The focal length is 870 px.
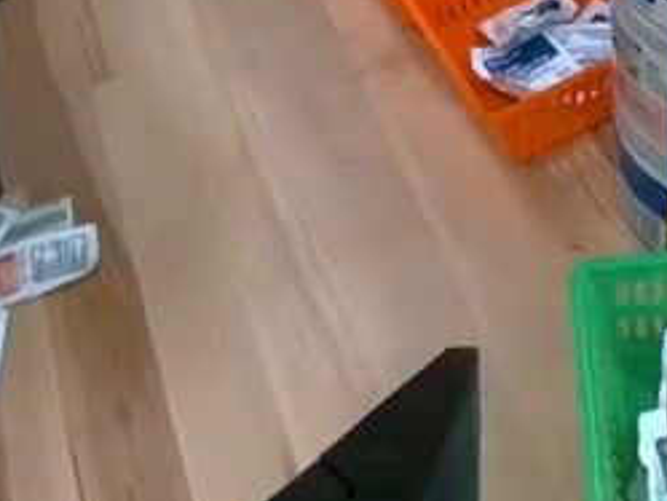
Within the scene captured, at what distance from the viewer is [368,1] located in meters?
0.480

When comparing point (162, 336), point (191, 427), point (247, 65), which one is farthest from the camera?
point (247, 65)

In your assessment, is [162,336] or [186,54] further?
[186,54]

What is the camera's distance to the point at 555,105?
1.202 ft

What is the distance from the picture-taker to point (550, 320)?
0.359m

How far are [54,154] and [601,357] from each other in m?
0.309

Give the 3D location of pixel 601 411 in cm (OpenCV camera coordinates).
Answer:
(9.3, 5.6, 29.0)

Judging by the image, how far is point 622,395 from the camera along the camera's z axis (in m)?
0.330

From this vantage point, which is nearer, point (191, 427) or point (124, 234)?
point (191, 427)

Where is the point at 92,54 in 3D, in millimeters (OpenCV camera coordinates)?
(-131, -110, 514)

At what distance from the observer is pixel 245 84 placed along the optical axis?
18.61 inches

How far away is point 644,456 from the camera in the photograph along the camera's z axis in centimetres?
29.3

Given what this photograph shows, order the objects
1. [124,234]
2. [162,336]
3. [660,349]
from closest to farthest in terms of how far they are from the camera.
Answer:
[660,349], [162,336], [124,234]

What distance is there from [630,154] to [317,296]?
157 millimetres

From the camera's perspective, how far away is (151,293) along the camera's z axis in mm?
422

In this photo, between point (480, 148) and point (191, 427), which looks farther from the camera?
point (480, 148)

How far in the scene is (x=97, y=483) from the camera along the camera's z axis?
1.255 ft

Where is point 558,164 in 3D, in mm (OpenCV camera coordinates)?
(106, -40, 396)

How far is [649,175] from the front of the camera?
0.985ft

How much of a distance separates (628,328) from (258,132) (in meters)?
0.217

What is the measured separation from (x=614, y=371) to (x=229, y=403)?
163 millimetres

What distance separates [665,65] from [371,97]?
21.6 cm

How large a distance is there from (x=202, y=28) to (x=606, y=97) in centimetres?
23.7
